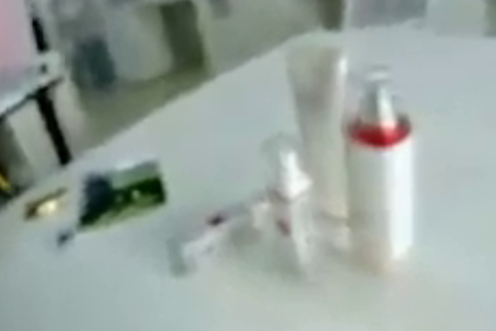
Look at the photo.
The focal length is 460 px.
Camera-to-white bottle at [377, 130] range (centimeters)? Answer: 31.0
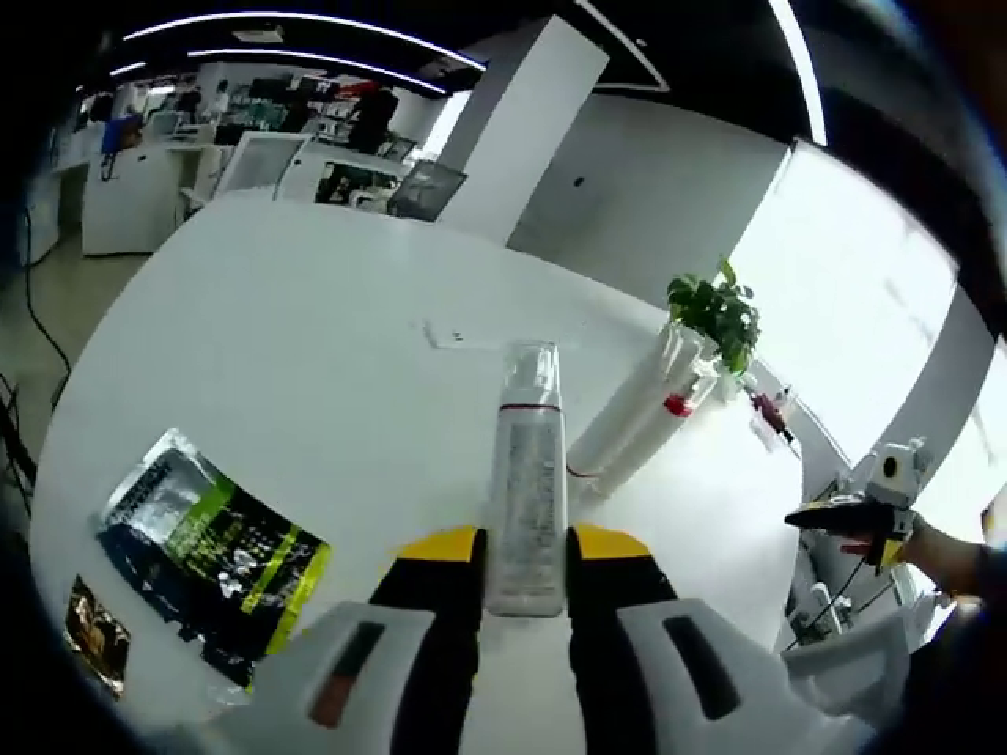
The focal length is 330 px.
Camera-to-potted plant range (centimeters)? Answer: 85.4
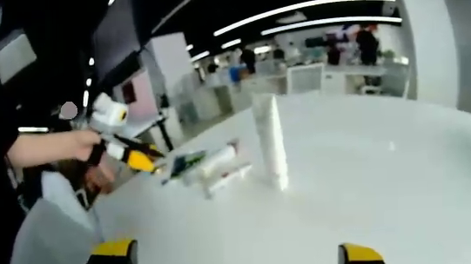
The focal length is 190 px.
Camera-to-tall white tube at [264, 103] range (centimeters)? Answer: 28.9
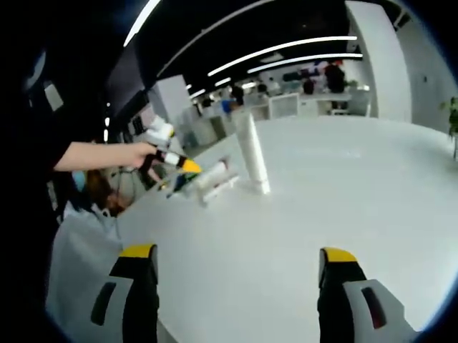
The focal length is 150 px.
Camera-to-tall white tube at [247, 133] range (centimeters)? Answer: 28.6
